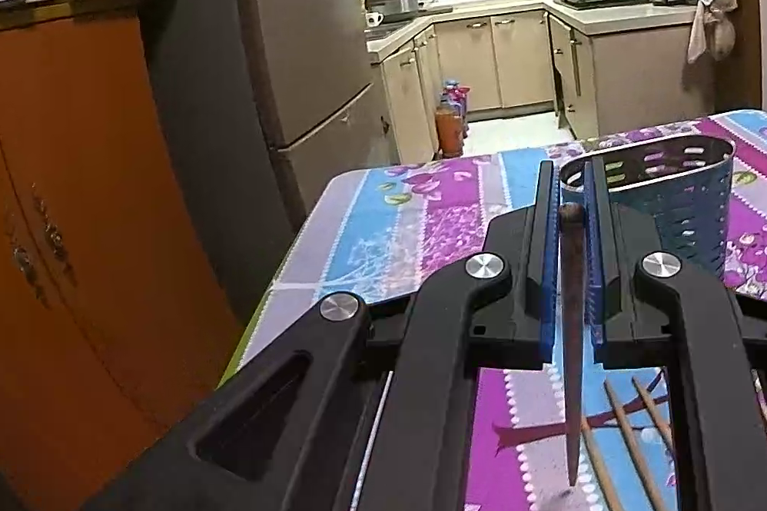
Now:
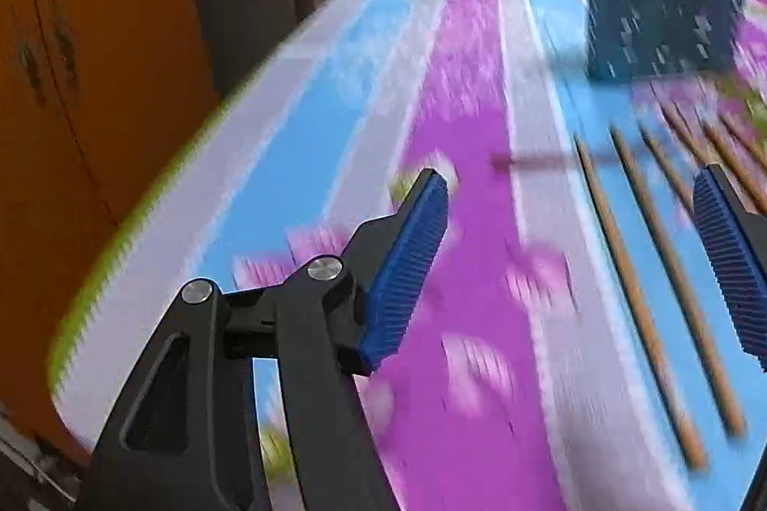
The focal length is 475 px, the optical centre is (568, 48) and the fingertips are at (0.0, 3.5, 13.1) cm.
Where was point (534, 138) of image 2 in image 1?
[533, 402]
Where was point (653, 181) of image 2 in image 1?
[646, 437]
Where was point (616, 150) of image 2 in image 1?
[610, 407]
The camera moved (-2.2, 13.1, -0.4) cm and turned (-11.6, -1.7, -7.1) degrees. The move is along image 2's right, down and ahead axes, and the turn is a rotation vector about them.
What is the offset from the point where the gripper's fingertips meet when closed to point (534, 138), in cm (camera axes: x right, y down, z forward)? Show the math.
In image 1: (533, 402)
Lens distortion: too large to triangulate
Depth ≈ 32.8 cm
Right of the camera = (x − centre x) × depth / focal length = (534 − 568) × 32.8 / 475 = -2.3 cm
Down from the camera = (y − centre y) × depth / focal length = (138 − 48) × 32.8 / 475 = 6.2 cm
Offset = (right, down, depth) − fingertips = (-2.3, 6.2, 32.8) − (0.0, 3.5, 13.1) = (-2.3, 2.7, 19.7) cm
Between the fingers? no
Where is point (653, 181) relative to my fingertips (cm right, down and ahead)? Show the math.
In image 1: (646, 437)
Lens distortion: too large to triangulate
Depth ≈ 28.4 cm
Right of the camera ≈ 5.3 cm
Down from the camera ≈ 8.3 cm
Offset = (right, down, depth) − fingertips = (5.3, 8.3, 28.4) − (0.0, 3.5, 13.1) = (5.3, 4.8, 15.3) cm
Between the fingers? no
